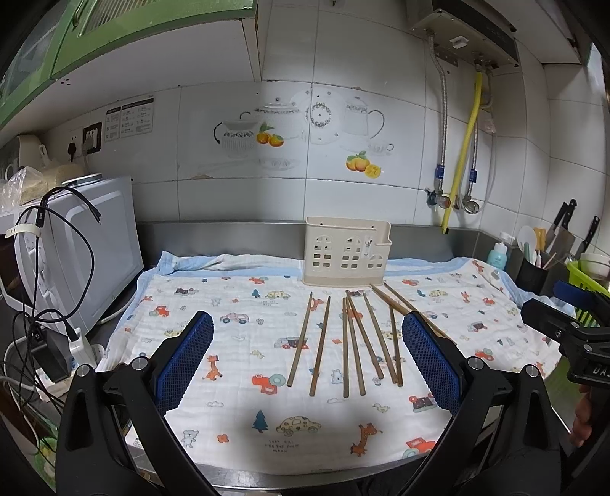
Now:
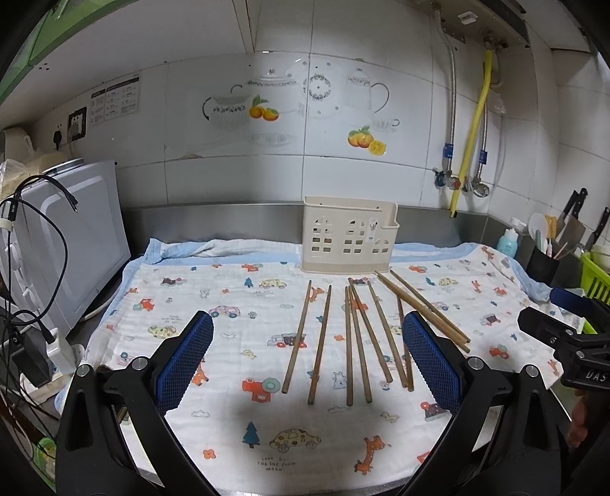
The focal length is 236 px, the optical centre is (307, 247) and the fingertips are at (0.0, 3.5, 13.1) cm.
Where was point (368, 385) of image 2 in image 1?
[362, 381]
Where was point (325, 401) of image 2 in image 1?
[324, 393]
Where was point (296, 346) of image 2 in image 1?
[299, 348]
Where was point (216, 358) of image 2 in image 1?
[227, 357]
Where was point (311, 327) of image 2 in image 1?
[312, 332]
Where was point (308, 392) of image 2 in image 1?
[309, 385]
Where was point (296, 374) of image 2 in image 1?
[299, 371]
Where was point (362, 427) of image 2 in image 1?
[357, 415]
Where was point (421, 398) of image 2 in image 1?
[410, 393]
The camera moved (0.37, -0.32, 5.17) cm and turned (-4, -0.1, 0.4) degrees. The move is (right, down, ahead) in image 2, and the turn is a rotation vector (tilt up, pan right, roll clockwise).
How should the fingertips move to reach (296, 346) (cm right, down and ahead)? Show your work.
Same point in image 1: (299, 348)
Lens distortion: small
Corrected for the turn = (299, 348) rotated by (4, 0.1, -0.4) degrees = (300, 329)
Parallax in y = 329 - 346 = -17 px
Pixels from centre = 329 - 247 = 82 px
Depth = (focal length × move down - pixels from centre × move ahead) / parallax = (236 × (-0.32) - 82 × 5.17) / (-17) = (-75.52 - 423.94) / (-17) = -499.46 / (-17) = 29.4 cm
Right of the camera ≈ -1.5 cm
Down from the camera ≈ 13.3 cm
From the fingertips = (right, down, depth) - fingertips = (-1.5, 13.3, 29.4) - (0.0, 3.5, 13.1) = (-1.5, 9.8, 16.3) cm
Is that point where the fingertips would close? no
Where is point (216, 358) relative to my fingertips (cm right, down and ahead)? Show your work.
Same point in image 1: (227, 357)
Lens distortion: large, but it has little effect on this depth
Corrected for the turn = (227, 357) rotated by (4, 0.1, -0.4) degrees = (230, 338)
Parallax in y = 338 - 358 = -20 px
Pixels from centre = 338 - 247 = 91 px
Depth = (focal length × move down - pixels from centre × move ahead) / parallax = (236 × (-0.32) - 91 × 5.17) / (-20) = (-75.52 - 470.47) / (-20) = -545.99 / (-20) = 27.3 cm
Right of the camera ≈ -12.2 cm
Down from the camera ≈ 14.9 cm
From the fingertips = (right, down, depth) - fingertips = (-12.2, 14.9, 27.3) - (0.0, 3.5, 13.1) = (-12.2, 11.4, 14.2) cm
Is that point where the fingertips would close? no
